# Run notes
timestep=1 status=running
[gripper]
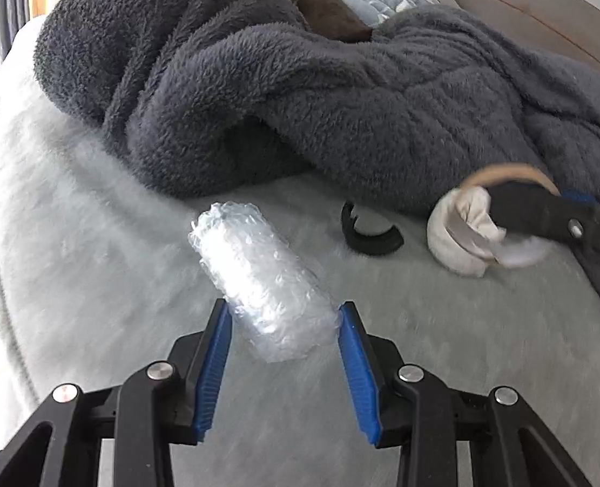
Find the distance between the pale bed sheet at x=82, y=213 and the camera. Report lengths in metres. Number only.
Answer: 0.194
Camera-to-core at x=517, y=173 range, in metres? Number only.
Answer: 0.115
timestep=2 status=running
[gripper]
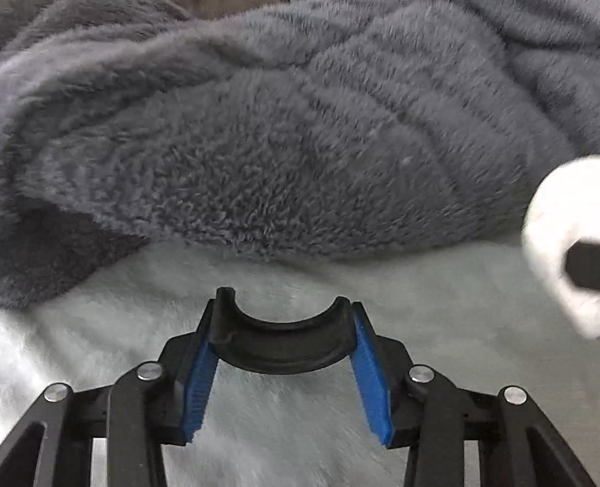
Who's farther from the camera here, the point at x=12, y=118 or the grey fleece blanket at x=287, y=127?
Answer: grey fleece blanket at x=287, y=127
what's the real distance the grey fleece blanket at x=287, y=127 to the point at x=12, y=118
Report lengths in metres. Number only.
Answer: 0.102
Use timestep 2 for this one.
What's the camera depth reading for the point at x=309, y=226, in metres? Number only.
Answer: 0.133
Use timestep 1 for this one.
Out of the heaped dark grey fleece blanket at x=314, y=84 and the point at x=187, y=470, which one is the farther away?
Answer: heaped dark grey fleece blanket at x=314, y=84
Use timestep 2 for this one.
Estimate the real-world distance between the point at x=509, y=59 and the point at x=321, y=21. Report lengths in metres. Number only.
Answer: 0.181
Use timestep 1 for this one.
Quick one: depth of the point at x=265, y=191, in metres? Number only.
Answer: 0.258
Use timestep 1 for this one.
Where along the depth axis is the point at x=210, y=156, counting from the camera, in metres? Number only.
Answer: 0.201
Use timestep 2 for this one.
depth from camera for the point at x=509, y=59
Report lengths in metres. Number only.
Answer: 0.221
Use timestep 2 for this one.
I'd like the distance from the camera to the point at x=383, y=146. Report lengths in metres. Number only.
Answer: 0.141
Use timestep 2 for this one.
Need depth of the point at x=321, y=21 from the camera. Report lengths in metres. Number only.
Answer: 0.183
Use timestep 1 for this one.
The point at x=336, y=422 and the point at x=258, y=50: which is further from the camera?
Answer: point at x=258, y=50
